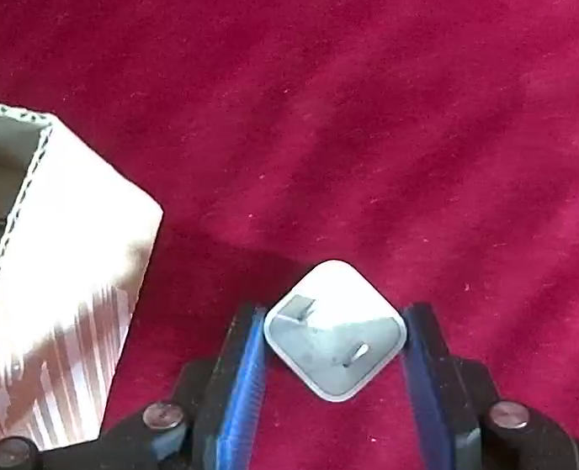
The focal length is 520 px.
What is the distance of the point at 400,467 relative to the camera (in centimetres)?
13.8

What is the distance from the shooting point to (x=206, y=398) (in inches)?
3.46

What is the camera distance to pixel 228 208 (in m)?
0.162

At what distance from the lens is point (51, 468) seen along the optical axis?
74 mm

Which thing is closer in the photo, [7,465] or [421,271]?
[7,465]

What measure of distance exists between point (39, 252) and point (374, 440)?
102 millimetres

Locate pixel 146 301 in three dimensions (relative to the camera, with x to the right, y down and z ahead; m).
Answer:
(-0.045, 0.021, 0.160)

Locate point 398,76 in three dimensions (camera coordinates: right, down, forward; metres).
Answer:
(0.035, -0.051, 0.161)

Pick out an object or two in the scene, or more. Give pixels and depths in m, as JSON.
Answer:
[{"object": "small white plug cube", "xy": [332, 330], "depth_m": 0.120}]

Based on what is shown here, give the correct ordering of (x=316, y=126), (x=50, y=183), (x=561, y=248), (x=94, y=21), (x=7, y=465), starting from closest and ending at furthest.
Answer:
(x=7, y=465) < (x=50, y=183) < (x=561, y=248) < (x=316, y=126) < (x=94, y=21)

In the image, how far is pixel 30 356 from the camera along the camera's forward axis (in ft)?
0.358

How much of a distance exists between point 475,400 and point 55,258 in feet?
0.307

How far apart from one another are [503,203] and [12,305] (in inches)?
5.31

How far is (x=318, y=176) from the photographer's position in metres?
0.159

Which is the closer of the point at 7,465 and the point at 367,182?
the point at 7,465

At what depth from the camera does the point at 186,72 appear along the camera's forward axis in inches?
6.84

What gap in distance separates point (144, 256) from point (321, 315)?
6.6 centimetres

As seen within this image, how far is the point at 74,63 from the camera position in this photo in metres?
0.183
